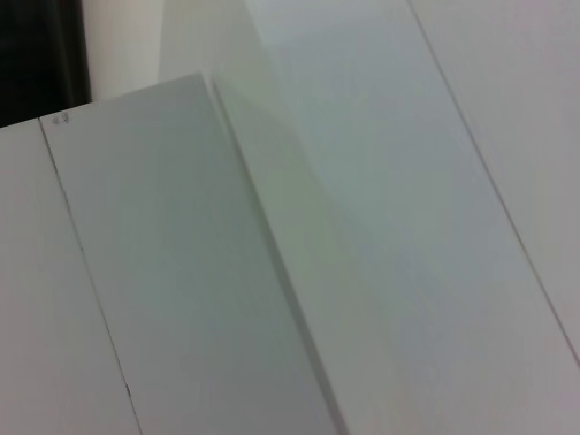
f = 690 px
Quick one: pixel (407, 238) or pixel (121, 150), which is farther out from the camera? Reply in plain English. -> That's pixel (121, 150).
